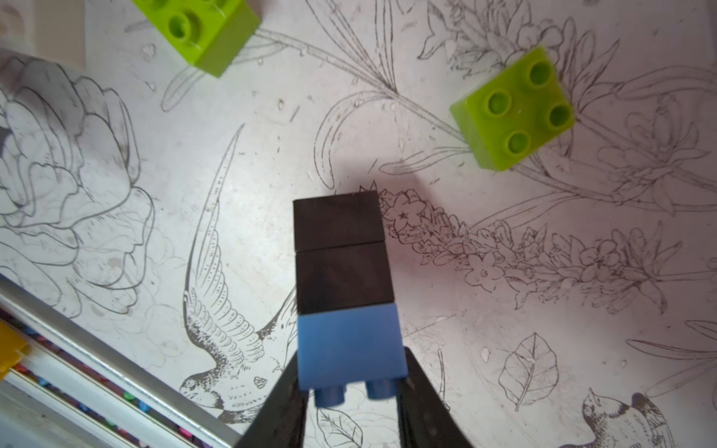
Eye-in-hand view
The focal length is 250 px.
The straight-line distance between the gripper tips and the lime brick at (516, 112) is 11 cm.
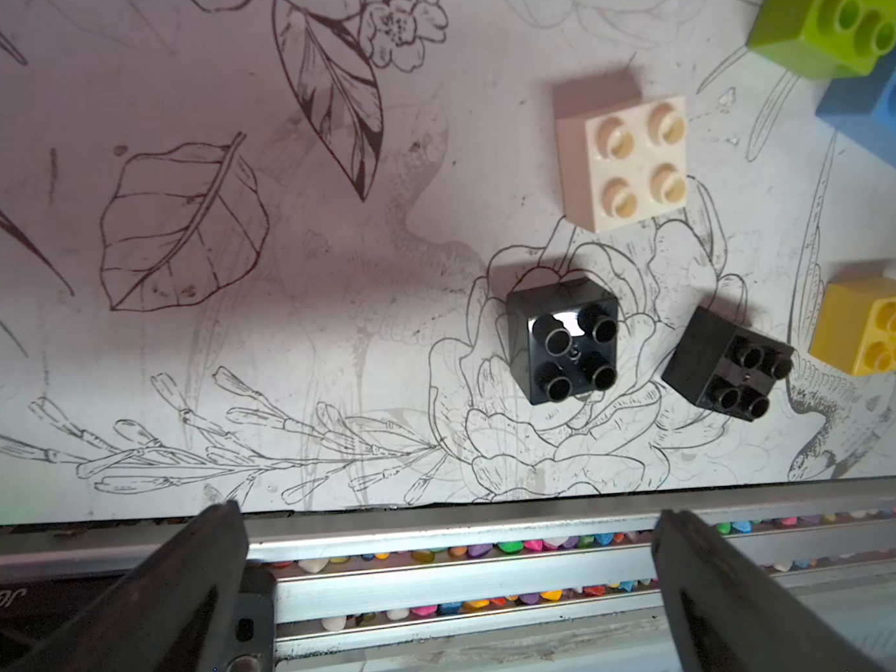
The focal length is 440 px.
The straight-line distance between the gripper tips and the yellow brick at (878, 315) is 19 cm.
